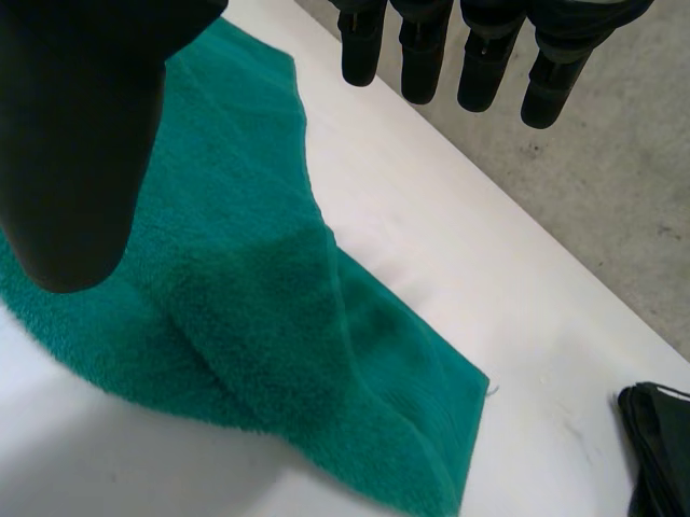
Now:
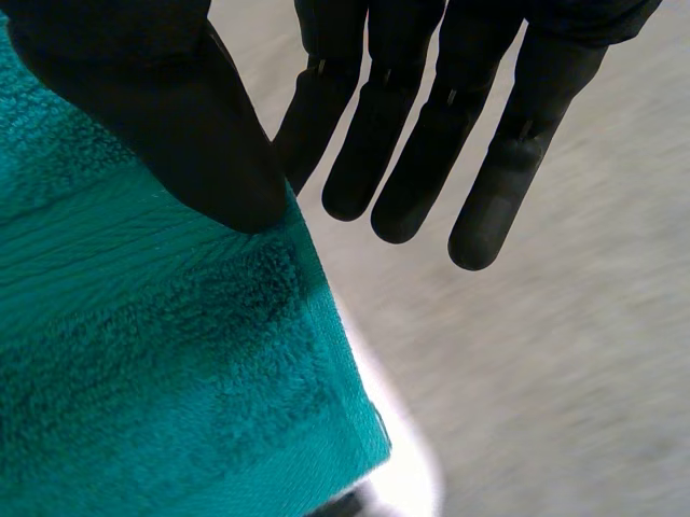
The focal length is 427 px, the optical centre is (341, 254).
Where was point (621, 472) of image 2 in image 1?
out of view
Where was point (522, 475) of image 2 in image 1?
out of view
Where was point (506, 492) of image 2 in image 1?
out of view
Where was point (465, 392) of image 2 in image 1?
out of view
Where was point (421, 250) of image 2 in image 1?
[673, 163]
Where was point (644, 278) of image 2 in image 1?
out of view
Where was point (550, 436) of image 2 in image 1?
out of view
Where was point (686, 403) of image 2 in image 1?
out of view
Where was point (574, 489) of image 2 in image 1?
out of view
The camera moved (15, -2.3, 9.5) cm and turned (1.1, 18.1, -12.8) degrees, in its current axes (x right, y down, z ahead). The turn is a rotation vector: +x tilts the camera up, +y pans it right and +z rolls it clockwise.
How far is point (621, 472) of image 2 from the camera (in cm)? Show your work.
In image 1: out of view, so can't triangulate
Depth: about 52.8 cm
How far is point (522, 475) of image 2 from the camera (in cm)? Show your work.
In image 1: out of view, so can't triangulate
Depth: about 56.7 cm
